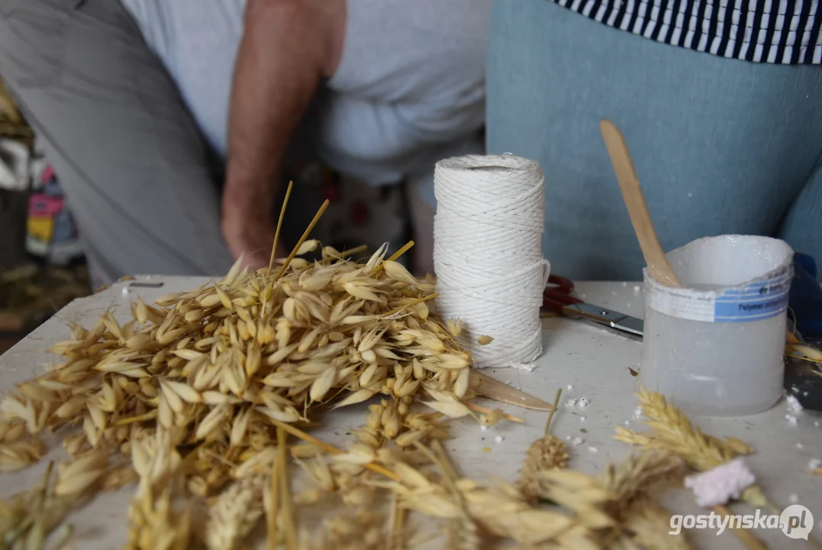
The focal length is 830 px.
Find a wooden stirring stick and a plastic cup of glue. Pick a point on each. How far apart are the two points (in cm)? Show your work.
Wooden stirring stick: at (637, 205), depth ~ 43.9 cm
Plastic cup of glue: at (720, 325), depth ~ 44.1 cm
Offset in the image plane ~ 7.8 cm
Depth offset = 44.1 - 43.9 = 0.2 cm
Distance = sqrt(offset in the image plane**2 + depth offset**2) = sqrt(7.8**2 + 0.2**2) = 7.8 cm
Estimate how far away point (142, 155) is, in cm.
76.5
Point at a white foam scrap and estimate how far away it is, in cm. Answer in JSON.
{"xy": [721, 483], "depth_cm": 38.8}
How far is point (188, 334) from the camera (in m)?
0.470
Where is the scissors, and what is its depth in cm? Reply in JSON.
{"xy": [585, 310], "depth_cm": 58.8}
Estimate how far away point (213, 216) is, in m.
0.791
